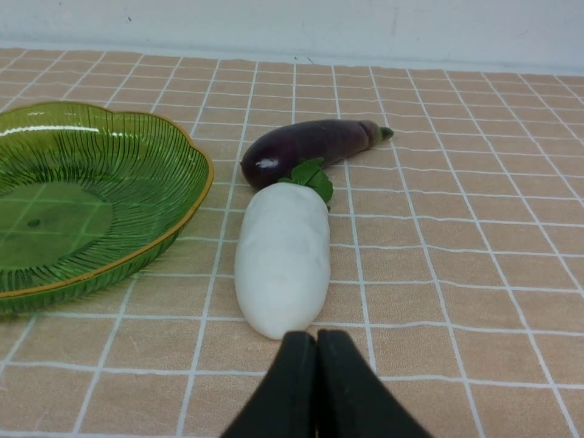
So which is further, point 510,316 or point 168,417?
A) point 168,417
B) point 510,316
B
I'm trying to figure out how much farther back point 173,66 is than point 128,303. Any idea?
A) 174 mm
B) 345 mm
B
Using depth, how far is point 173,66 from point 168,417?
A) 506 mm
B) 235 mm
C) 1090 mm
A
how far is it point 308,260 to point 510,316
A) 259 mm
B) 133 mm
B
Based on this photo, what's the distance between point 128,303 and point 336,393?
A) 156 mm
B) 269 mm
B
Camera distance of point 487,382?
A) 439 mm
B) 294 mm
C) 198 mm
B
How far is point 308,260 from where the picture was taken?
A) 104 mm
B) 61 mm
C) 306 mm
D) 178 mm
C
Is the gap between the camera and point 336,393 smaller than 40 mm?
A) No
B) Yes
A
